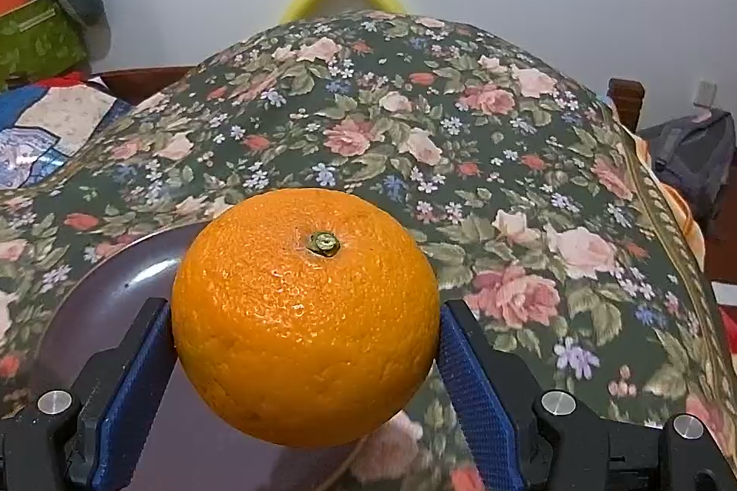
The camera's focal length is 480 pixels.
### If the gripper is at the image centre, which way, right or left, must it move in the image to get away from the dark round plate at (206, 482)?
right

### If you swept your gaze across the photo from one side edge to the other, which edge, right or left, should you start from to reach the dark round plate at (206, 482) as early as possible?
left

